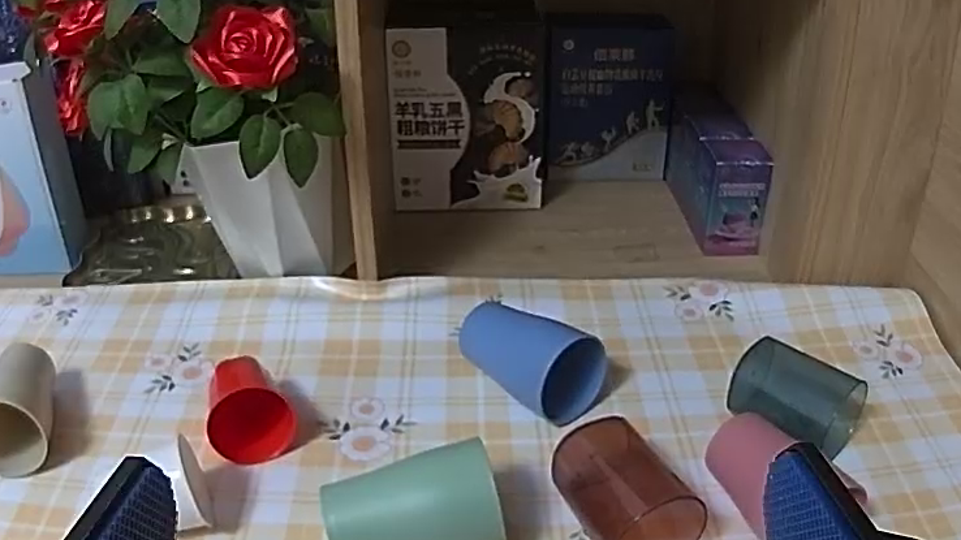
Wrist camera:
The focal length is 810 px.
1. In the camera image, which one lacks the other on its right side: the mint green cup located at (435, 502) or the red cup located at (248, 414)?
the mint green cup
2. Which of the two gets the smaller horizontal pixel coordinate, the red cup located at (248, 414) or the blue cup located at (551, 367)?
the red cup
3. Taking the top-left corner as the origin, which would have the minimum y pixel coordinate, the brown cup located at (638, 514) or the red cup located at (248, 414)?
the red cup
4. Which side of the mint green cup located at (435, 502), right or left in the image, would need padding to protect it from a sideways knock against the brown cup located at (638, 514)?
right
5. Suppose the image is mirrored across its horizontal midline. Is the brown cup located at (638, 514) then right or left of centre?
right
